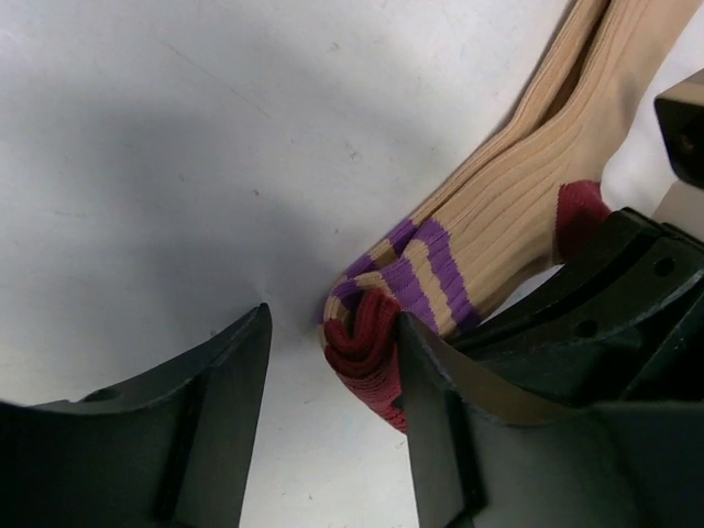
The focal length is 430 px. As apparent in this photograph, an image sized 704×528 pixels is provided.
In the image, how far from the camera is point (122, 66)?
10.1 cm

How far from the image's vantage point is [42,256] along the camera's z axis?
110 mm

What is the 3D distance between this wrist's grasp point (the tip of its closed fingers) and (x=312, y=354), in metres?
0.035

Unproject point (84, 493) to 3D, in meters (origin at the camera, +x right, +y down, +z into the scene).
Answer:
(-0.032, 0.027, 0.052)

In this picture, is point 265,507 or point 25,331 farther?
point 265,507

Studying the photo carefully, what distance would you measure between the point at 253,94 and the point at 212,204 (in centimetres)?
3.4

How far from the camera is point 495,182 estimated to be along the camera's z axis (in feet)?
0.590

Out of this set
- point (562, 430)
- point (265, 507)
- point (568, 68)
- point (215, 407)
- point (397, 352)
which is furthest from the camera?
point (265, 507)

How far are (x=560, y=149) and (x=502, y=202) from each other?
36 millimetres

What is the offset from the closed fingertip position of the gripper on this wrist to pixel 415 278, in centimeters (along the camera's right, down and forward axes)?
(3.2, -1.3, 2.4)

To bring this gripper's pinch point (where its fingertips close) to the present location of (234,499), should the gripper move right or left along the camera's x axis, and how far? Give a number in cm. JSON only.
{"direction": "left", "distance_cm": 2.2}

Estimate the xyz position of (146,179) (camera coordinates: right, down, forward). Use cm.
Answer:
(-5.5, -2.3, 11.5)

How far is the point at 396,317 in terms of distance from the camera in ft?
0.518

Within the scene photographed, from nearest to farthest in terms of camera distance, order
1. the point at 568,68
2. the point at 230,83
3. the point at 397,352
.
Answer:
the point at 230,83
the point at 397,352
the point at 568,68

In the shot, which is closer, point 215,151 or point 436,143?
point 215,151

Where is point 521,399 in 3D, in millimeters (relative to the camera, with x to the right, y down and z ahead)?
(30, 23, 74)

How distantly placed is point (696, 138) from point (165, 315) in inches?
7.85

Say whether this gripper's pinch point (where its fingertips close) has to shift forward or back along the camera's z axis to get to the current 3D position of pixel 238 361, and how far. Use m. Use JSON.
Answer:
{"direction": "back", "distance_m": 0.045}

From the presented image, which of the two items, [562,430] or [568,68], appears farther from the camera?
[568,68]

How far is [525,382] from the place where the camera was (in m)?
0.173

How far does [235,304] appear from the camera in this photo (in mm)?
147

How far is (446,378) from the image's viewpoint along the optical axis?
0.282 feet

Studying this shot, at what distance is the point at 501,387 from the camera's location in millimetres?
82

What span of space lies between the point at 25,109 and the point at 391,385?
139 millimetres

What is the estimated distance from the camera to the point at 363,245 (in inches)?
6.53

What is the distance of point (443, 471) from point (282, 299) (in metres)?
0.095

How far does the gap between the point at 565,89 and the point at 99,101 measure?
175mm
